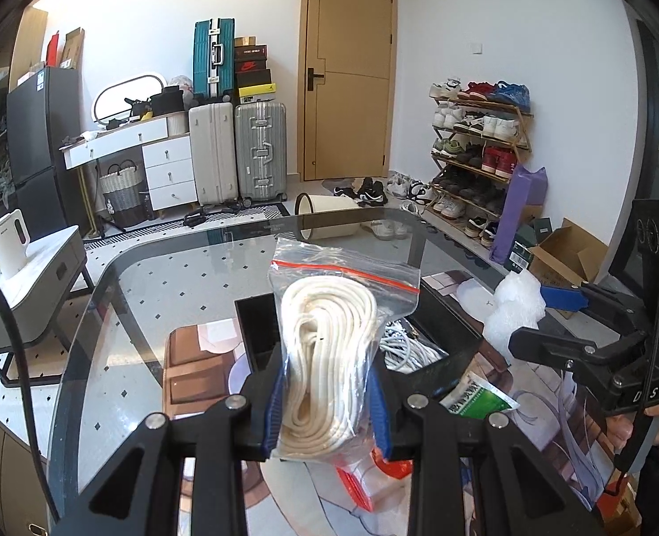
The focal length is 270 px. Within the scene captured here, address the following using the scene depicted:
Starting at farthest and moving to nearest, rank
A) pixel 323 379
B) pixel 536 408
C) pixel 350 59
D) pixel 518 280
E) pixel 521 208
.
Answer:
1. pixel 350 59
2. pixel 521 208
3. pixel 536 408
4. pixel 518 280
5. pixel 323 379

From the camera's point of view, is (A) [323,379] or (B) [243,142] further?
(B) [243,142]

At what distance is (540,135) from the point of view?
1083 millimetres

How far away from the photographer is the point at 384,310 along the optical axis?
12.5 centimetres

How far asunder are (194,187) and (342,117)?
4.697 feet

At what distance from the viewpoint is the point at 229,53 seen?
50.81 inches

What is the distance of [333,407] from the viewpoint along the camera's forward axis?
98 millimetres

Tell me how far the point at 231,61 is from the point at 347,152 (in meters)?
1.388

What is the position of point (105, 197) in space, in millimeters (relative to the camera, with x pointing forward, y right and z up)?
(1492, -1678, 551)

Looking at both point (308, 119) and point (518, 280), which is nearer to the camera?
point (518, 280)

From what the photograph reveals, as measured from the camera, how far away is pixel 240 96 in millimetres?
1516

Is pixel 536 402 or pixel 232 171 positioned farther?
pixel 232 171

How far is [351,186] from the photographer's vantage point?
231.7 cm

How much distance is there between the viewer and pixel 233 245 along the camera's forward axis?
1.560 ft

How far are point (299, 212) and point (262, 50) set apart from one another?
1.293 metres

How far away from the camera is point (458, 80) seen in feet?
4.318

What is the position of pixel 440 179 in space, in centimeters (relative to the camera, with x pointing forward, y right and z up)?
(174.1, 78.2, 62.7)

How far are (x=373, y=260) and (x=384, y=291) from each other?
0.061ft

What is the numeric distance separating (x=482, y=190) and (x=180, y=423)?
182.2 centimetres

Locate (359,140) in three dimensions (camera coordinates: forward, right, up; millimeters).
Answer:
(2391, 282, 1208)

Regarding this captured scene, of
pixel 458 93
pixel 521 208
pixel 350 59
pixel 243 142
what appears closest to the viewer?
pixel 521 208

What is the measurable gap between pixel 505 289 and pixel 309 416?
0.500 feet

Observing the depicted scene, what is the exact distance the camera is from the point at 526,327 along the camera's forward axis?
12.1 cm
